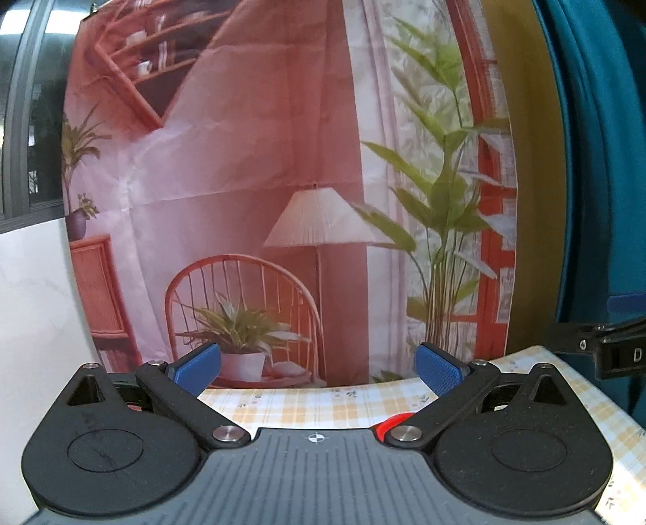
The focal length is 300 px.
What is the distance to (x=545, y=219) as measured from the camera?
0.673m

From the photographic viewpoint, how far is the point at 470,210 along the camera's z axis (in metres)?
0.635

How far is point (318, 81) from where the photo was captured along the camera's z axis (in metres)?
0.580

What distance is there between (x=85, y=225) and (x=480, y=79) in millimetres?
1131

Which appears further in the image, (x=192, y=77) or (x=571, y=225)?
(x=571, y=225)

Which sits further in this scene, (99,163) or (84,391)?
(99,163)

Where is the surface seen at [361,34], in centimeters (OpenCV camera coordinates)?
(10.7, -56.0, 54.0)

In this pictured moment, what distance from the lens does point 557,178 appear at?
642 millimetres

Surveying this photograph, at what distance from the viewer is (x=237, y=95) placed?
59.3cm

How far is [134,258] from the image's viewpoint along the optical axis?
70.2 cm

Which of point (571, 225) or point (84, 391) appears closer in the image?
point (84, 391)

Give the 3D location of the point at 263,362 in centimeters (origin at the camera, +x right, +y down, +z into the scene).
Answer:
(-13.6, 23.4, 75.8)

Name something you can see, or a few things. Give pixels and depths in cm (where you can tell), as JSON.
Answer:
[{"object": "red bowl", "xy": [394, 422]}, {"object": "tablecloth", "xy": [307, 404], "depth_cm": 62.3}]

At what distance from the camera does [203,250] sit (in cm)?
68.9

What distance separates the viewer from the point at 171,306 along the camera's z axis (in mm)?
732

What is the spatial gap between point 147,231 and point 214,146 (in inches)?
10.87

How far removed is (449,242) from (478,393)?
0.652 meters

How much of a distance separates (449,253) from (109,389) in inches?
27.95
